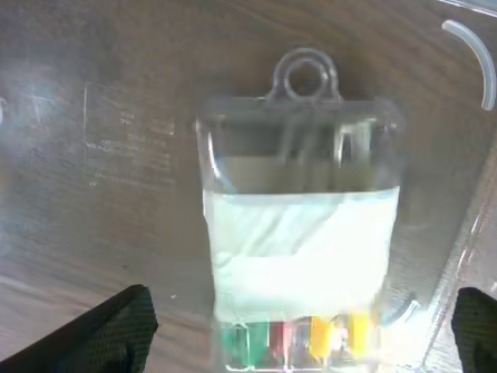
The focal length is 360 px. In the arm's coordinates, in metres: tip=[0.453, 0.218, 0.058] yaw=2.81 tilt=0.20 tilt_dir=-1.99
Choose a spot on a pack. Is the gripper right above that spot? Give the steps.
Pack: pixel (303, 228)
Where the gripper would land: (298, 254)
Offset right in the image ≈ 0.002 m
Offset up in the image ≈ 0.009 m
Image right, in the arm's axes = (cos(yaw), sin(yaw)) = (cos(2.81), sin(2.81)) = (-0.946, 0.326)
Image up, in the arm's axes = (-sin(yaw), cos(yaw)) = (-0.326, -0.946)
Move = offset right × image right + offset up × image up = 0.002 × (-0.946, 0.326) + 0.009 × (-0.326, -0.946) = (-0.005, -0.008) m
Goal = tip + move = (0.453, 0.218) + (-0.005, -0.008) = (0.448, 0.210) m
Distance to move = √((-0.005)² + (-0.008)²) = 0.009 m
Lined up (within 0.02 m)? 0.009 < 0.02, so yes
